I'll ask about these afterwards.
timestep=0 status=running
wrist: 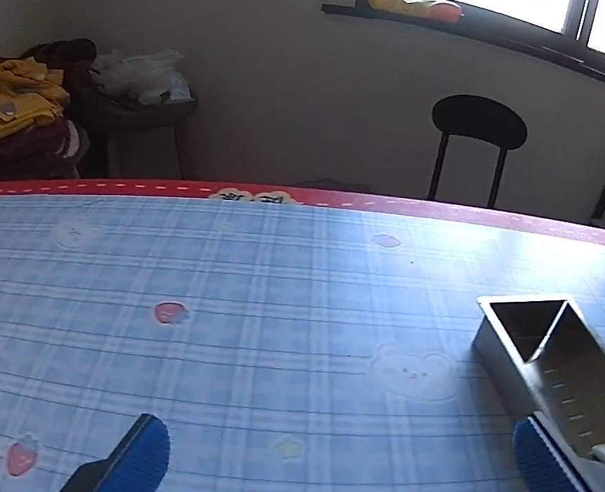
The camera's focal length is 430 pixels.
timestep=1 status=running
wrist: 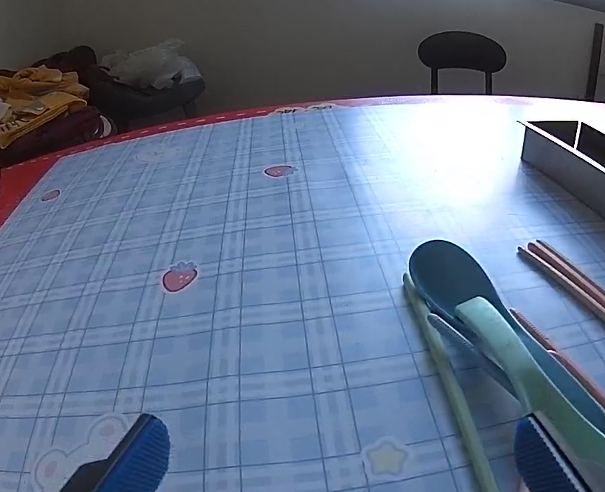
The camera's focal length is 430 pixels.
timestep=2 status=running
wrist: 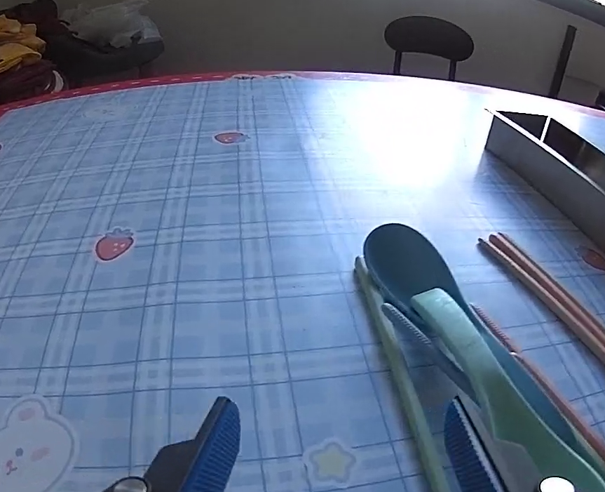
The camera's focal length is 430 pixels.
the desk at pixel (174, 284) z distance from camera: 0.22 metres
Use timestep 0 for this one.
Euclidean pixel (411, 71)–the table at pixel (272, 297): 0.96 metres
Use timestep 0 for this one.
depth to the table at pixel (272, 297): 0.35 metres
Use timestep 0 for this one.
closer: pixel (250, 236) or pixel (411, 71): Pixel (250, 236)
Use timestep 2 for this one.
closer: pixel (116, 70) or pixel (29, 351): Pixel (29, 351)
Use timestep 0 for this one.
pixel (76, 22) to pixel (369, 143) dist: 0.93 metres
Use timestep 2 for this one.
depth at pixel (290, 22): 1.13 metres
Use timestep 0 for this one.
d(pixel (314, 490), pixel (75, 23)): 1.29 metres
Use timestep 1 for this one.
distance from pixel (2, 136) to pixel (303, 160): 0.61 metres
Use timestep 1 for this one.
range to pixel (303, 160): 0.42 metres
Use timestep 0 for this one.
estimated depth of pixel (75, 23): 1.00 metres
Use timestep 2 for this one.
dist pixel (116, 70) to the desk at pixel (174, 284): 0.88 metres
